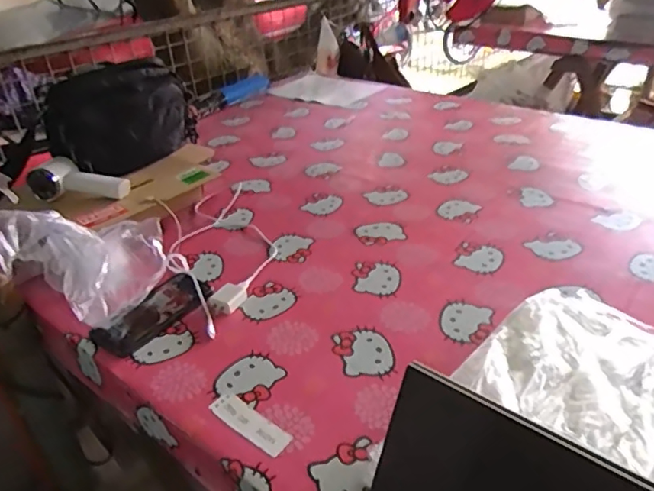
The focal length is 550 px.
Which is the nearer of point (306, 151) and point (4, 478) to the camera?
point (306, 151)

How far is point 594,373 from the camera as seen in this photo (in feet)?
1.933

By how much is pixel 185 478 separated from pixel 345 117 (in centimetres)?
95.0

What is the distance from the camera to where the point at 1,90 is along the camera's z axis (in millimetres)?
1515

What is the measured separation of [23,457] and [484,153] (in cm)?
136.1

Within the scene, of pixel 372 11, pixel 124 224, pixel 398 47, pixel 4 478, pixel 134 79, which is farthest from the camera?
pixel 398 47

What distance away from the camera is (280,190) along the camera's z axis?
1.088 meters

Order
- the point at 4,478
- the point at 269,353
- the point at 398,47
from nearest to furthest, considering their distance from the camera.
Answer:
1. the point at 269,353
2. the point at 4,478
3. the point at 398,47

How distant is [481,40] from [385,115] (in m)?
1.217

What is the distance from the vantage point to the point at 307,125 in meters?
1.383

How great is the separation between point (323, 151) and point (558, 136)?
537mm

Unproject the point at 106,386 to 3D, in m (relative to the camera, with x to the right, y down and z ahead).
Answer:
(-0.280, 0.178, 0.695)

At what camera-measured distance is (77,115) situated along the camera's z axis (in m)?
0.868

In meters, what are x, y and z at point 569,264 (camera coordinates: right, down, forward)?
(0.361, 0.028, 0.818)

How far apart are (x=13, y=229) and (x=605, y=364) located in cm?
74.6

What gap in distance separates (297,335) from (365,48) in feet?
4.870

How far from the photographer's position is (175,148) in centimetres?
106.0

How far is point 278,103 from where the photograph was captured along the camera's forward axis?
156.9 cm

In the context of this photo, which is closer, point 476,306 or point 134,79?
point 476,306

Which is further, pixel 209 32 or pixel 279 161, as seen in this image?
pixel 209 32

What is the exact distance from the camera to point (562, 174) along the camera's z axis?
3.523ft

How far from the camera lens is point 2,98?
153.5 cm

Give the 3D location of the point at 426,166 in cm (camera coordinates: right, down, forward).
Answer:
(20.9, -16.6, 114.6)
